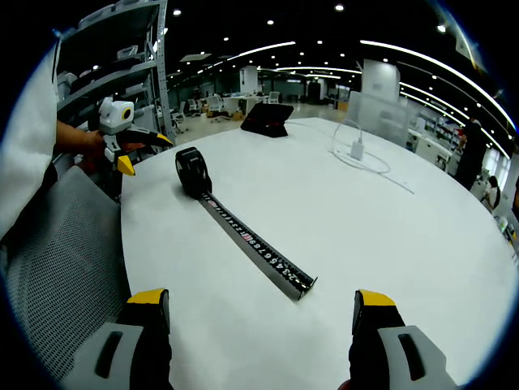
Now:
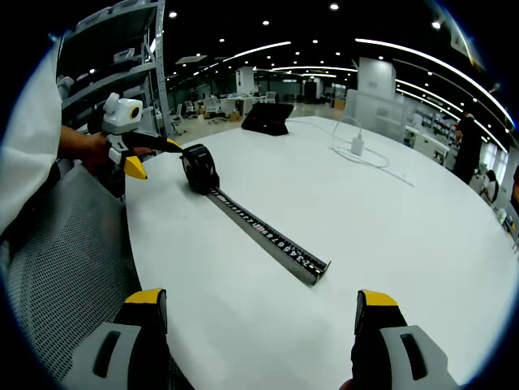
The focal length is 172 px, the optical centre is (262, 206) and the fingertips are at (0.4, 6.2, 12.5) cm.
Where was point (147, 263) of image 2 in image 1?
[139, 266]
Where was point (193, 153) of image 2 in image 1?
[185, 157]
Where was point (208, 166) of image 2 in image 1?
[200, 170]
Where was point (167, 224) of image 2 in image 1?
[159, 226]
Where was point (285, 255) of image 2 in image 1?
[271, 268]
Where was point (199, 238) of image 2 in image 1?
[190, 244]
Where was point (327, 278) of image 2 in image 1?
[314, 292]
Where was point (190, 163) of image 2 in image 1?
[182, 167]
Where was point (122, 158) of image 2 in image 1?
[115, 157]
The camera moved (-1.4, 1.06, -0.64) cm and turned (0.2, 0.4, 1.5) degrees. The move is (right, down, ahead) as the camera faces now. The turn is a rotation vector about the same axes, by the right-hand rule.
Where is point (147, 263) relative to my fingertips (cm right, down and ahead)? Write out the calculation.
In image 1: (139, 266)
Lens distortion: too large to triangulate
Estimated depth ≈ 18.0 cm
Right of the camera ≈ -15.0 cm
Down from the camera ≈ 7.5 cm
Offset = (right, down, depth) - fingertips = (-15.0, 7.5, 18.0) - (0.4, 6.2, 12.5) = (-15.4, 1.3, 5.5) cm
Between the fingers? no
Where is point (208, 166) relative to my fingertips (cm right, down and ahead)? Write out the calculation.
In image 1: (200, 170)
Lens distortion: small
Without the rotation = (200, 170) rotated by (-0.2, -0.4, -1.5) degrees = (198, 172)
Parallax in x = 198 - 208 = -10 px
Pixels from centre = 198 - 262 = -64 px
Depth = (focal length × move right - pixels from centre × move ahead) / parallax = (172 × (-1.4) - (-64) × (-0.64)) / (-10) = (-240.8 - 40.96) / (-10) = -281.76 / (-10) = 28.2 cm
Right of the camera ≈ -9.2 cm
Down from the camera ≈ -6.9 cm
Offset = (right, down, depth) - fingertips = (-9.2, -6.9, 28.2) - (0.4, 6.2, 12.5) = (-9.6, -13.1, 15.7) cm
Between the fingers? no
